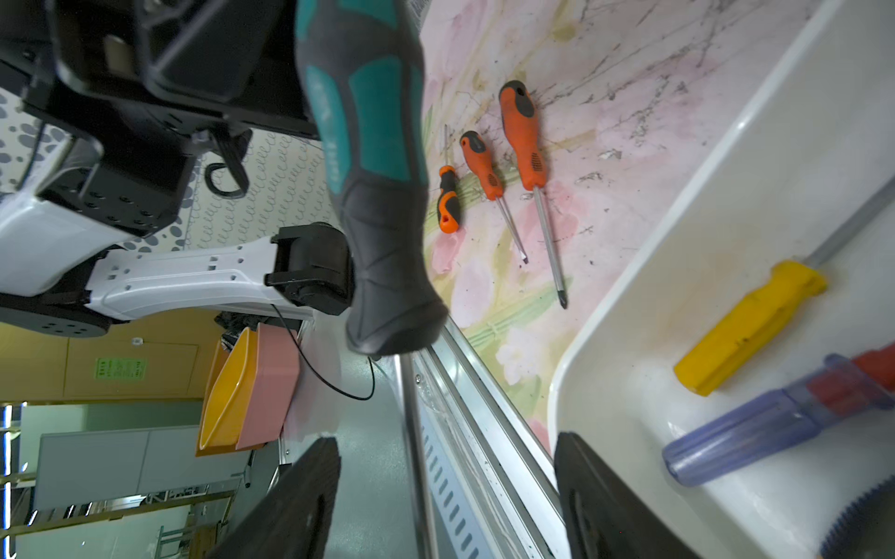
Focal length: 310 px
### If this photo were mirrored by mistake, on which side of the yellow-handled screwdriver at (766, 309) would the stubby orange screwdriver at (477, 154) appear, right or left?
right

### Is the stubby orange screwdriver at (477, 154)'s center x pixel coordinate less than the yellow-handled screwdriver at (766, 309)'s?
yes

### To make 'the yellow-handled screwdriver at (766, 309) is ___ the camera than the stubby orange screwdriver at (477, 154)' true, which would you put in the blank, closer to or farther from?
closer to

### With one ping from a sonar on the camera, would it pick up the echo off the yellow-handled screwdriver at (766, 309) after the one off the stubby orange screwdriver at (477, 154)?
no

